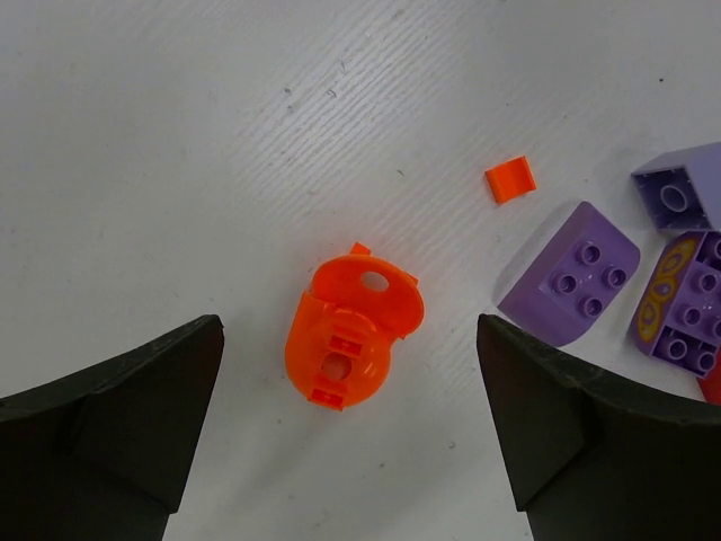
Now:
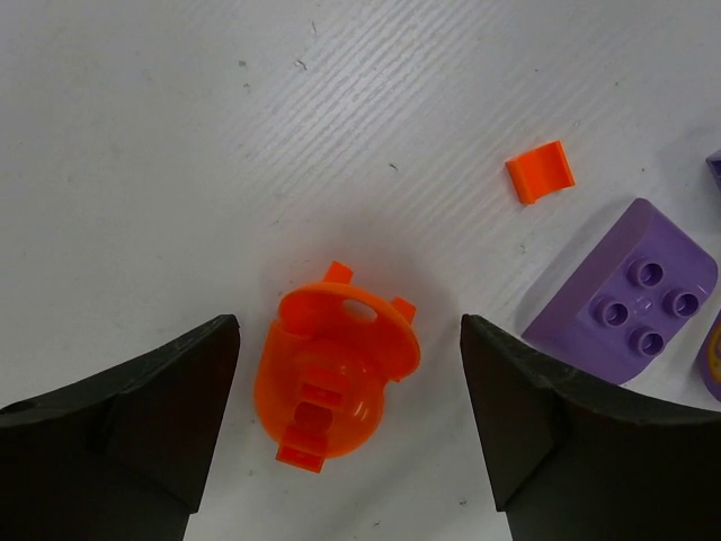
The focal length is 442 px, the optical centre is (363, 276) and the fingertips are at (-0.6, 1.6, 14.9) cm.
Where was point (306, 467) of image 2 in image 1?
[332, 406]
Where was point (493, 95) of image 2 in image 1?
[476, 121]
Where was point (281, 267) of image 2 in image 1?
[311, 249]
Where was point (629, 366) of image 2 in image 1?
[579, 325]
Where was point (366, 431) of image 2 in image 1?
[376, 382]
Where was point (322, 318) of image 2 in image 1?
[345, 288]
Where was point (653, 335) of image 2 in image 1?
[595, 300]
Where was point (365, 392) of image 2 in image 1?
[376, 350]
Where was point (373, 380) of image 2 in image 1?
[383, 339]
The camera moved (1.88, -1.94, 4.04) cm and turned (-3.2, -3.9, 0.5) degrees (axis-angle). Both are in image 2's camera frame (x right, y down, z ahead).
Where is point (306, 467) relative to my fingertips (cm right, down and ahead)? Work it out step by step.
In image 1: (332, 406)
Lens distortion: small
Without the rotation = (332, 406) rotated by (3.2, 3.9, -0.5) degrees = (363, 379)
Disparity in y = 379 − 467 = -88 px
Pixels from centre = 379 − 276 = 103 px
Depth = (focal length × move down − pixels from centre × move ahead) ÷ disparity = (442 × (-1.94) − 103 × 4.04) ÷ (-88) = (-857.48 − 416.12) ÷ (-88) = -1273.6 ÷ (-88) = 14.5 cm
Right of the camera = (x − centre x) × depth ÷ focal length = (306 − 363) × 14.5 ÷ 442 = -1.9 cm
Down from the camera = (y − centre y) × depth ÷ focal length = (467 − 276) × 14.5 ÷ 442 = 6.3 cm
From the fingertips = (right, down, depth) − fingertips = (-1.9, 6.3, 14.5) − (-0.6, 1.6, 14.9) = (-1.3, 4.7, -0.4) cm
Would the fingertips close on that exact spot? no
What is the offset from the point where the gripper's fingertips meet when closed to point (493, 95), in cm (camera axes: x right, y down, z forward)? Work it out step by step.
In image 1: (476, 121)
Lens distortion: small
Without the rotation = (476, 121) rotated by (3.2, 3.9, -0.5) degrees = (510, 88)
Disparity in x = 510 − 493 = 17 px
Pixels from centre = 510 − 363 = 147 px
Depth = (focal length × move right − pixels from centre × move ahead) ÷ disparity = (442 × 1.88 − 147 × 4.04) ÷ 17 = (830.96 − 593.88) ÷ 17 = 237.08 ÷ 17 = 13.9 cm
Right of the camera = (x − centre x) × depth ÷ focal length = (493 − 363) × 13.9 ÷ 442 = 4.1 cm
Down from the camera = (y − centre y) × depth ÷ focal length = (95 − 276) × 13.9 ÷ 442 = -5.7 cm
From the fingertips = (right, down, depth) − fingertips = (4.1, -5.7, 13.9) − (-0.6, 1.6, 14.9) = (4.7, -7.3, -1.0) cm
Would the fingertips close on that exact spot? no
